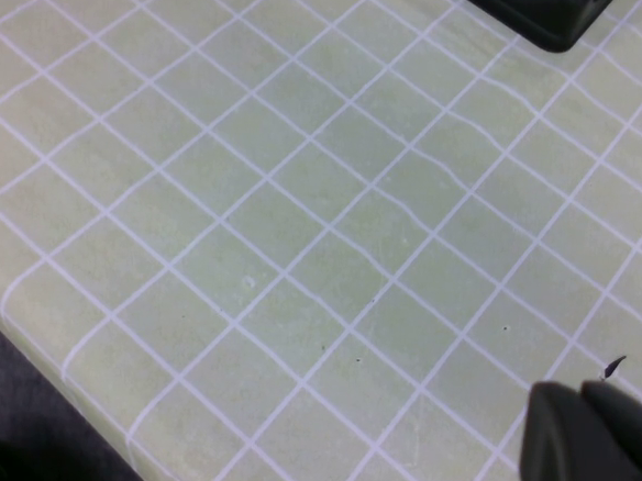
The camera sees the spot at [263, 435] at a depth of 0.335 m.
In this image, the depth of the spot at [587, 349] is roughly 0.384 m.
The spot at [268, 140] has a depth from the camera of 0.414 m.
